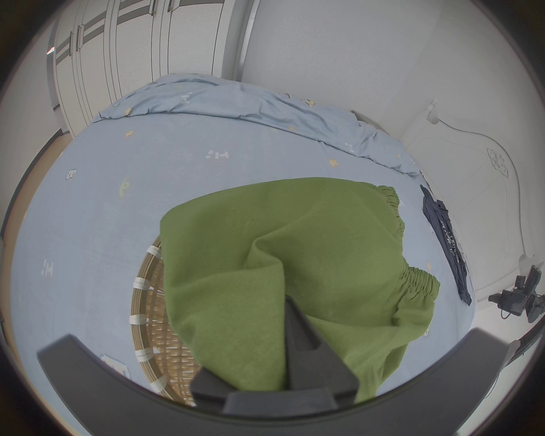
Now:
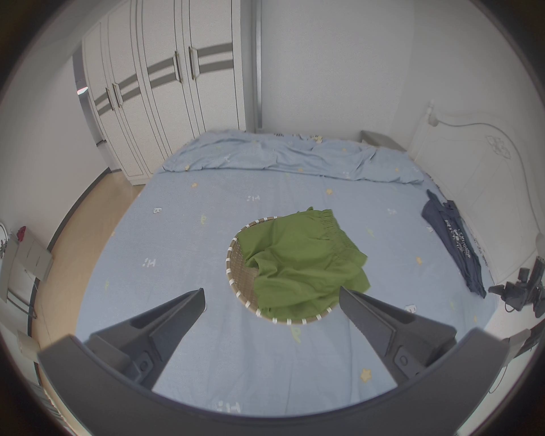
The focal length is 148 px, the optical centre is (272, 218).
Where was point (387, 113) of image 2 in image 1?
[382, 100]
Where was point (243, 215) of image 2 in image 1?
[194, 182]
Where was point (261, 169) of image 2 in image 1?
[235, 118]
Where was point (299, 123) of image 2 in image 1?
[285, 87]
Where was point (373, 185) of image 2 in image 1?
[377, 167]
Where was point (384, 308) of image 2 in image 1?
on the gripper
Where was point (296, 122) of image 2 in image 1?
[282, 85]
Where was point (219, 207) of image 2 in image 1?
[155, 165]
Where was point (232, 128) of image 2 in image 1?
[203, 73]
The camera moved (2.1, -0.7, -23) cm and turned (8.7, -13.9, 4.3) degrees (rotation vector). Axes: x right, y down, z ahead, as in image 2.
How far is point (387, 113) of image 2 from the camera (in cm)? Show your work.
Match in image 1: (382, 100)
Lens distortion: too large to triangulate
Depth ≈ 117.4 cm
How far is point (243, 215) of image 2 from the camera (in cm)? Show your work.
Match in image 1: (194, 182)
Lens distortion: too large to triangulate
Depth ≈ 51.4 cm
